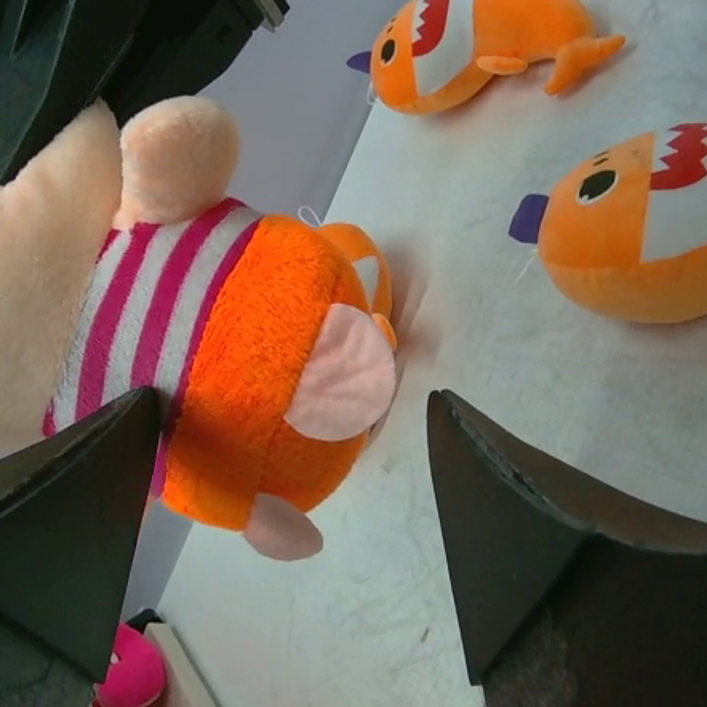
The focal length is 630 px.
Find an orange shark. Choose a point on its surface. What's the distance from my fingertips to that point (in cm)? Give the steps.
Where the fingertips would meet: pixel (295, 402), depth ≈ 14.9 cm
Orange shark: pixel (669, 223), depth ≈ 29.7 cm
Ahead = object depth - fingertip depth = 29.7 - 14.9 = 14.8 cm
Right of the fingertips ≈ 17.3 cm
Down from the fingertips ≈ -6.8 cm
Straight-line distance = √(ahead² + right² + down²) = √(14.8² + 17.3² + (-6.8)²) = 23.8 cm
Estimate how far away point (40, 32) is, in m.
0.16
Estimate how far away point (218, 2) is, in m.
0.18
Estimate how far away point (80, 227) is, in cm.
14.8
